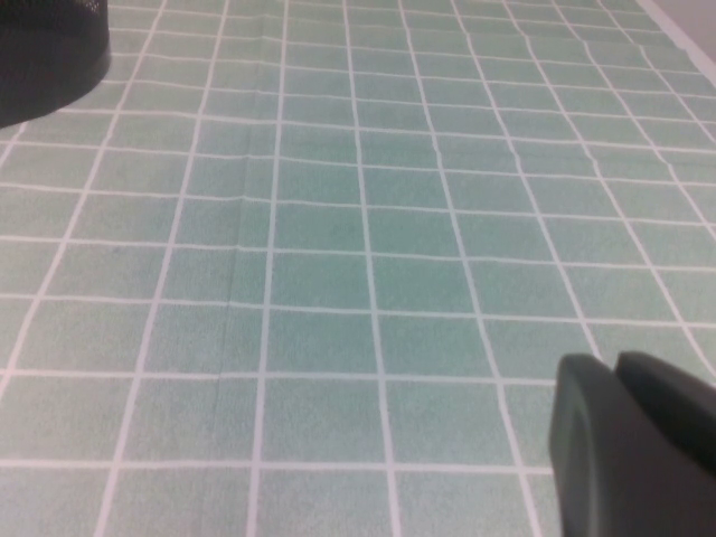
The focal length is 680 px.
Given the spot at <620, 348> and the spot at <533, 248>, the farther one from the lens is the spot at <533, 248>.
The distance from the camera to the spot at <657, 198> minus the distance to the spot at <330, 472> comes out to 17.1 centimeters.
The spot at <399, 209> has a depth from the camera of 40.2 centimeters.
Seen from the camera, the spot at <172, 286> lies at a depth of 33.6 centimeters.
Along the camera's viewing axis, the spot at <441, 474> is 26.9 centimeters out.
